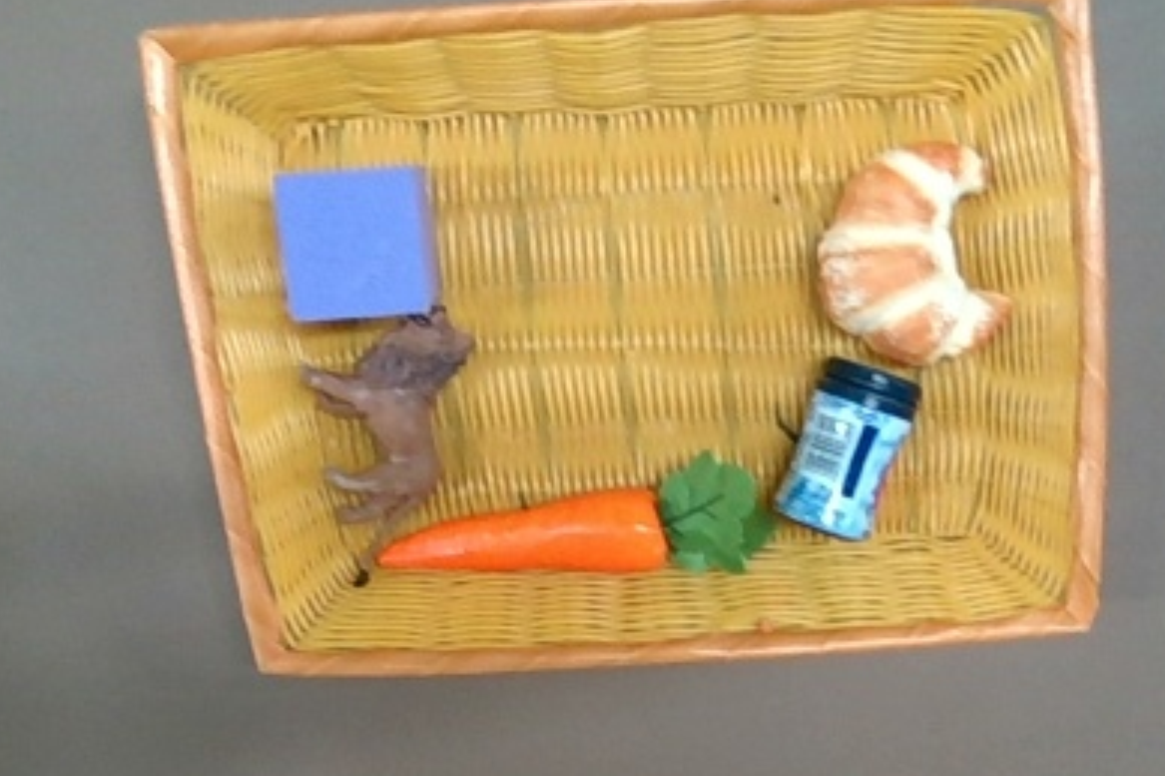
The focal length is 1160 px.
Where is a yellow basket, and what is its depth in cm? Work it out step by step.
Position in the image: (639, 157)
Edge pixels: (196, 360), (1104, 297)
Apparent size = √((1104 - 196)² + (360 - 297)²) = 910 px
Actual size ≈ 39.1 cm
Distance from the camera = focal length · actual size / apparent size = 1160 · 39.1 / 910 = 49.8 cm
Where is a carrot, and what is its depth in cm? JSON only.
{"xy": [705, 516], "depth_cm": 54.3}
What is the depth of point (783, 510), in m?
0.541
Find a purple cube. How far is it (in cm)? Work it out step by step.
Position in the image: (357, 238)
Edge pixels: (282, 249), (431, 238)
Apparent size = √((431 - 282)² + (249 - 238)²) = 149 px
Actual size ≈ 6.2 cm
Distance from the camera = focal length · actual size / apparent size = 1160 · 6.2 / 149 = 48.3 cm
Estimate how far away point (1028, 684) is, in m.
0.604
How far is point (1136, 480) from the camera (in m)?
0.579
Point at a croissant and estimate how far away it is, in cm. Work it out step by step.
Position in the image: (896, 292)
Edge pixels: (888, 153), (929, 365)
Apparent size = √((929 - 888)² + (365 - 153)²) = 216 px
Actual size ≈ 9.5 cm
Distance from the camera = focal length · actual size / apparent size = 1160 · 9.5 / 216 = 51.0 cm
